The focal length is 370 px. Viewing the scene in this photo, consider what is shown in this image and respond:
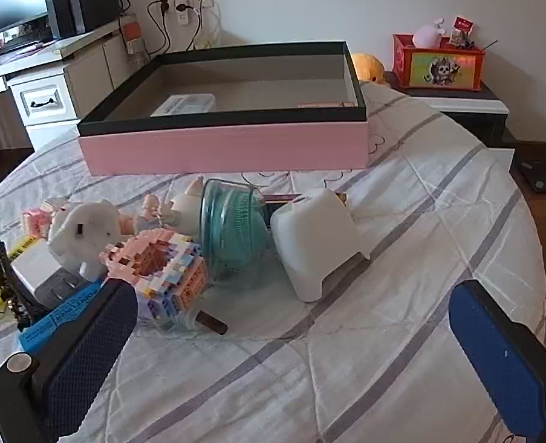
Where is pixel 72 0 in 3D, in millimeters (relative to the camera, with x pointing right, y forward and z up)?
(-750, 1038, 774)

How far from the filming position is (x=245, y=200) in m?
0.214

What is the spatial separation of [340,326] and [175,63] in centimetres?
45.5

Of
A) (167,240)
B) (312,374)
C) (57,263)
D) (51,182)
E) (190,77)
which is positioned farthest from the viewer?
(190,77)

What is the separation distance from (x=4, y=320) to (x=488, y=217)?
37.0 cm

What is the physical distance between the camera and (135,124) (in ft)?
1.051

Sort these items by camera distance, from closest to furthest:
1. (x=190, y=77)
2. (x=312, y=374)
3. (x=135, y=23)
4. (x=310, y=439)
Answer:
(x=310, y=439) < (x=312, y=374) < (x=190, y=77) < (x=135, y=23)

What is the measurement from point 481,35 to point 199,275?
1.596 metres

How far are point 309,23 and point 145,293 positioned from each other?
143.1 cm

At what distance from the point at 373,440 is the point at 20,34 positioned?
205.8 centimetres

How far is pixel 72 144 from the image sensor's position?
16.41 inches

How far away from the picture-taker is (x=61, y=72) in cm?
100.6

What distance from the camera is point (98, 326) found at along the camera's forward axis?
0.289 ft

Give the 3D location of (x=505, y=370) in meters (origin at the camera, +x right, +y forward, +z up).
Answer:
(0.054, 0.071, -0.037)

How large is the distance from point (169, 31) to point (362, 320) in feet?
5.073

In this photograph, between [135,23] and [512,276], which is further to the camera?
[135,23]

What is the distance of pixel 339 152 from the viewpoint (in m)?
0.318

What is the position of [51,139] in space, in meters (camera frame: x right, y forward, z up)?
(-0.835, 1.193, 0.280)

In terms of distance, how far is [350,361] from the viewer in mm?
185

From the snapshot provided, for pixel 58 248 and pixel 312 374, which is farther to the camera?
pixel 58 248

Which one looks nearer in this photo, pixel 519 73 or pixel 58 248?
pixel 58 248

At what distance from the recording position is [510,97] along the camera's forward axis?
138.8 centimetres

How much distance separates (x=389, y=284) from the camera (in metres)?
0.221
